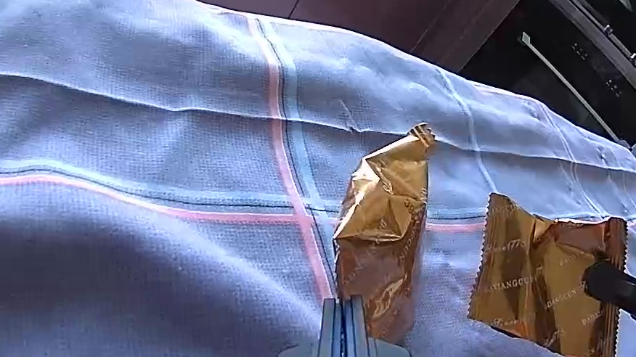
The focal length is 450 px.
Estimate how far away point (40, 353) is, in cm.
11.1
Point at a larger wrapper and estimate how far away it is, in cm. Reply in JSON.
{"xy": [384, 207], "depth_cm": 13.7}
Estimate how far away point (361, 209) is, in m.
0.14
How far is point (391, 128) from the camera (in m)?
0.28
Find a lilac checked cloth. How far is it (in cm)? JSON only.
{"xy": [45, 210], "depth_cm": 12.6}
